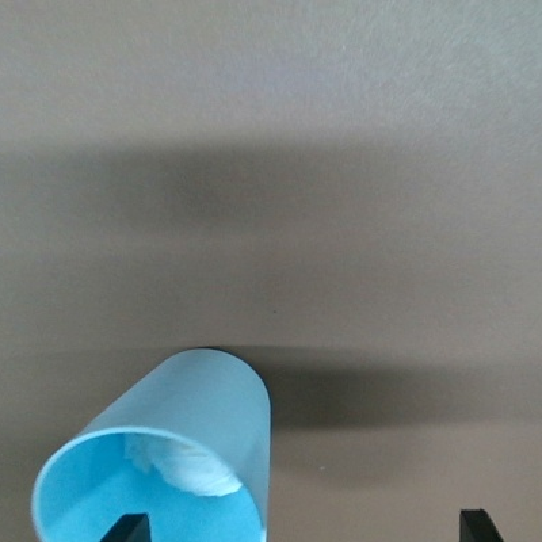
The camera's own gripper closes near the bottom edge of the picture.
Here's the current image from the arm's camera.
Q1. Identify whether the tilted blue cup @ 170,474 is left or right of the gripper in the image.
A1. left

Q2. In the approach direction, what's the distance between the fingertips and the tilted blue cup @ 170,474? Report lengths in cm. A rough figure will do.
A2. 7

